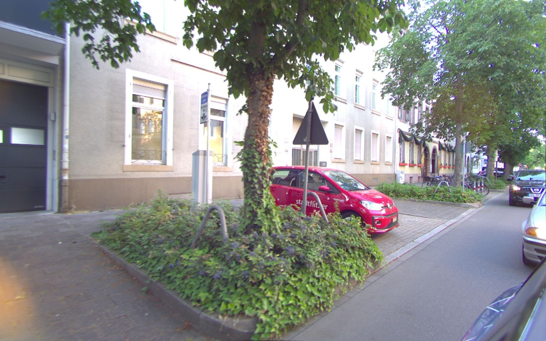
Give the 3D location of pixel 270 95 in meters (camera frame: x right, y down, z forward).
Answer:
(0.02, -0.92, 3.74)

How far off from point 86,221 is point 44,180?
7.24 feet

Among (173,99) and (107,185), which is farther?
(173,99)

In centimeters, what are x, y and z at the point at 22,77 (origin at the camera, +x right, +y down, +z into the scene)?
(-590, -206, 674)

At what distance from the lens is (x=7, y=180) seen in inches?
263

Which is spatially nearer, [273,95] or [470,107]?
[273,95]

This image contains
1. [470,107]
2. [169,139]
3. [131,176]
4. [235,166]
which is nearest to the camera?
[131,176]

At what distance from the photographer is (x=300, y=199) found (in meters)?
6.69

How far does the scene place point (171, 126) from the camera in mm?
8972

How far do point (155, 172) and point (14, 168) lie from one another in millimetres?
3245

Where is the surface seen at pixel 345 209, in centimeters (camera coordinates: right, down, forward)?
(167, 90, 619)

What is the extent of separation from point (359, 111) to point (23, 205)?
16.6 meters

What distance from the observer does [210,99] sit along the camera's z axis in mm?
6719

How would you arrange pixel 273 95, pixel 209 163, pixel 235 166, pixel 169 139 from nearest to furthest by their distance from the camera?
1. pixel 273 95
2. pixel 209 163
3. pixel 169 139
4. pixel 235 166

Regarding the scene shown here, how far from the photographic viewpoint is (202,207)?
5715 mm

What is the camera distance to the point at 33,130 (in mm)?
7041

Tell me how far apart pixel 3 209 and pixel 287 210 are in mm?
6734

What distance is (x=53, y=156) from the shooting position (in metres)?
7.18

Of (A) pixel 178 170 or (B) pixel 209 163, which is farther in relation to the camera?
(A) pixel 178 170

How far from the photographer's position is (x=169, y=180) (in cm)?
888

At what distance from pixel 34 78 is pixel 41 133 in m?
1.30

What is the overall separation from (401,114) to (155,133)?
20.6 meters

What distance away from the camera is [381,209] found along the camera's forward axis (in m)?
5.72
